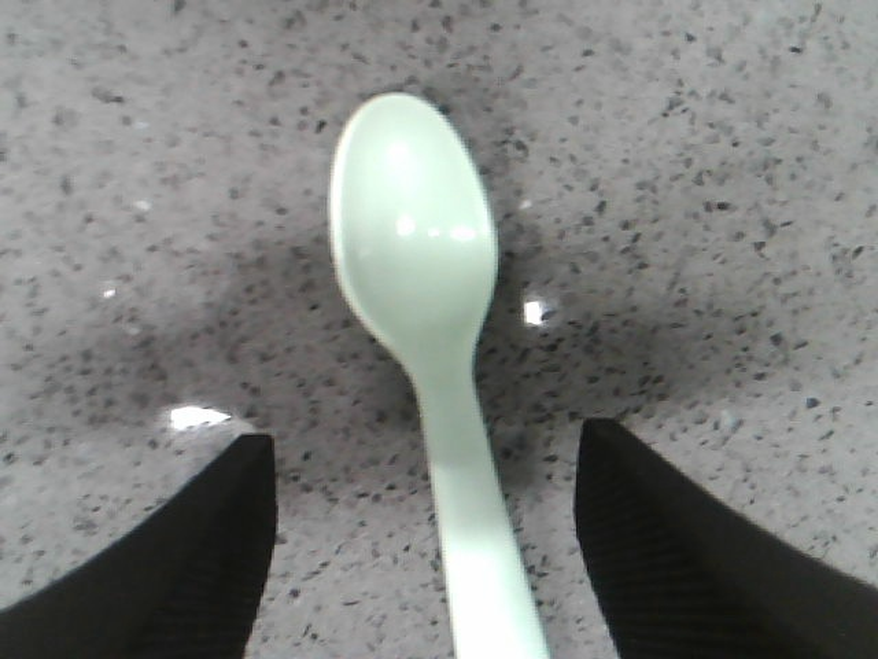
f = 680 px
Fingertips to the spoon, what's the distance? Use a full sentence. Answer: The straight-line distance between the gripper tips and the spoon is 44 millimetres.
